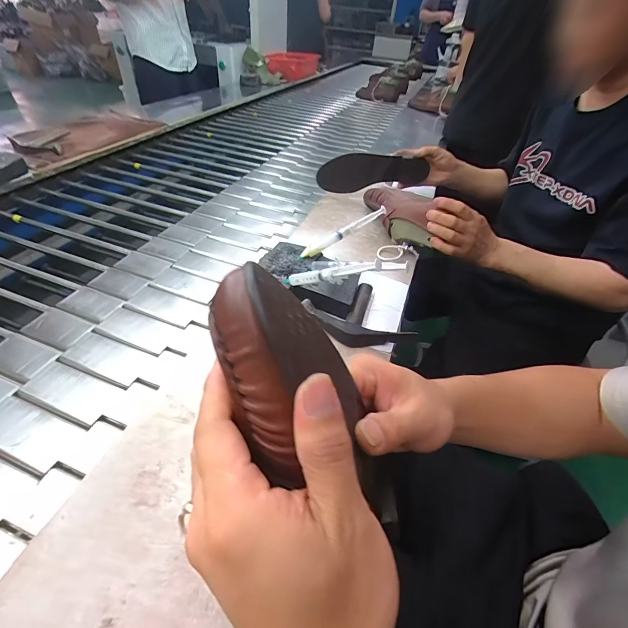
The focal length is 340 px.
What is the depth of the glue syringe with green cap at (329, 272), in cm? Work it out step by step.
Opposite edges: (284, 283), (374, 262)
Actual span ≈ 12.7 cm
Span in pixels = √((374 − 284)² + (283 − 262)²) = 92 px
Distance = focal length × actual span ÷ span in pixels = 340 × 12.7 ÷ 92 = 46.9 cm
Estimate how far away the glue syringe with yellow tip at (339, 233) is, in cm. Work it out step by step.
Opposite edges: (300, 257), (385, 210)
Actual span ≈ 16.3 cm
Span in pixels = √((385 − 300)² + (257 − 210)²) = 97 px
Distance = focal length × actual span ÷ span in pixels = 340 × 16.3 ÷ 97 = 57.1 cm
